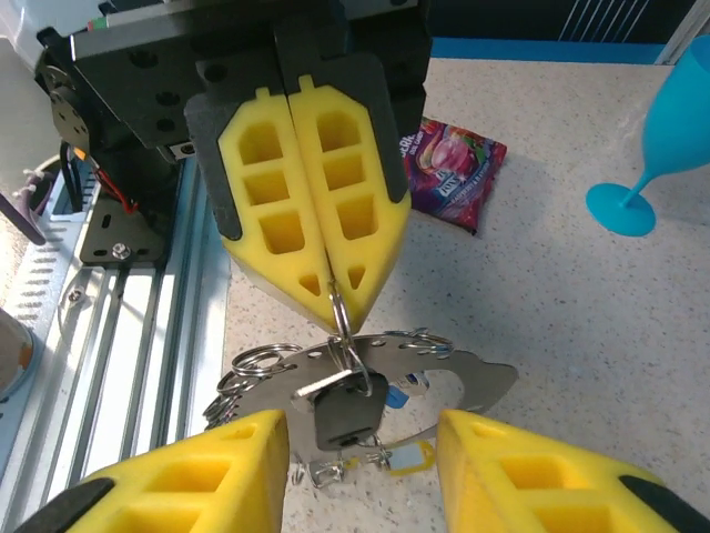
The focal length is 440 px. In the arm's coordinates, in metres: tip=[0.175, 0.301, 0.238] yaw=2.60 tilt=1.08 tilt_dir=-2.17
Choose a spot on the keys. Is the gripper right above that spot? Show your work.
Keys: pixel (348, 413)
Where the gripper would land: (324, 529)
Error right in the picture ≈ 0.000 m
Error up in the picture ≈ 0.017 m
Picture right, in the arm's axes = (cos(yaw), sin(yaw)) = (cos(2.60), sin(2.60)) = (-0.857, 0.516)
Picture up, in the arm's axes = (-sin(yaw), cos(yaw)) = (-0.516, -0.857)
Move = error right * picture right + error up * picture up = 0.000 * (-0.857, 0.516) + 0.017 * (-0.516, -0.857) = (-0.009, -0.015) m
Target = tip + move = (0.175, 0.301) + (-0.009, -0.015) = (0.166, 0.286) m
Length of the move = sqrt((-0.009)^2 + (-0.015)^2) = 0.017 m
Lined up (within 0.02 m)? 0.017 < 0.02, so yes
